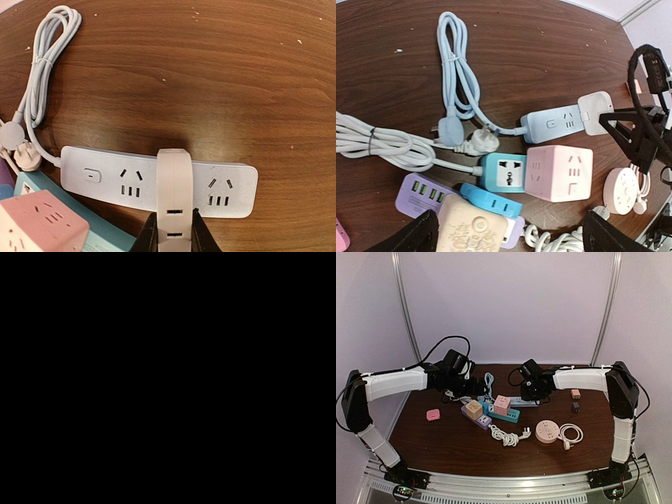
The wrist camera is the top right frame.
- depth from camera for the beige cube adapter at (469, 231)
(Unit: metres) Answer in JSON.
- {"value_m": 0.129}
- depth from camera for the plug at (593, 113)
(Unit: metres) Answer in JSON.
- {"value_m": 0.252}
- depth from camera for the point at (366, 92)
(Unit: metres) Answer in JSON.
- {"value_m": 0.192}
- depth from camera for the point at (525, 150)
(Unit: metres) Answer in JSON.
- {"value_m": 0.263}
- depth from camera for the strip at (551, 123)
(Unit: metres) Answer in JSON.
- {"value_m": 0.257}
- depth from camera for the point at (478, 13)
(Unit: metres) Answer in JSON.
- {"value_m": 0.283}
